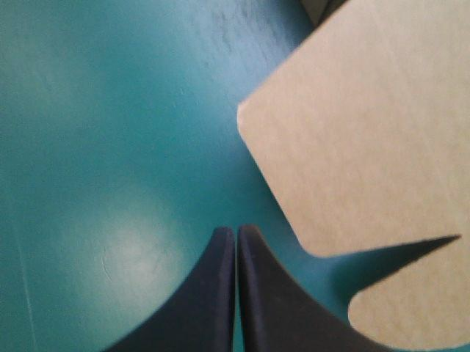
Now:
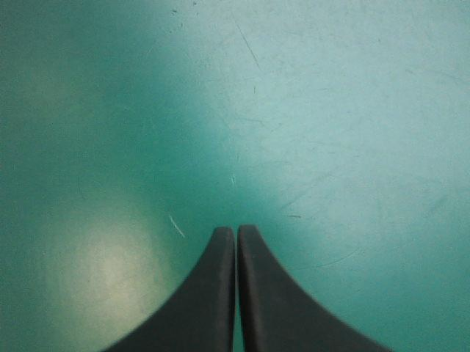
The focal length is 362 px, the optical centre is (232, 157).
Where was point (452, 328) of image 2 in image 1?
out of view
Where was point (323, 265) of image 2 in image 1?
hidden
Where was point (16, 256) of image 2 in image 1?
[54, 334]
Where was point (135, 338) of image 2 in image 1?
on the gripper
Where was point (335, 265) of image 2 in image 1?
hidden
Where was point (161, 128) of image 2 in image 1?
[168, 210]
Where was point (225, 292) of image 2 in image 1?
on the gripper
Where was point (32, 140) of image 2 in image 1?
[53, 230]
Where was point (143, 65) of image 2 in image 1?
[145, 152]
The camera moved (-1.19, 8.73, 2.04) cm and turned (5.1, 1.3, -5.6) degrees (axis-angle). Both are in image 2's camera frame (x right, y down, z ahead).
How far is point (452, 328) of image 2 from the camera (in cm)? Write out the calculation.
Match in image 1: out of view, so can't triangulate
Depth by eye ≈ 24.9 cm
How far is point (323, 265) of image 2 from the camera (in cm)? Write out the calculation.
Match in image 1: hidden, so can't triangulate
Depth by eye ≈ 25.9 cm
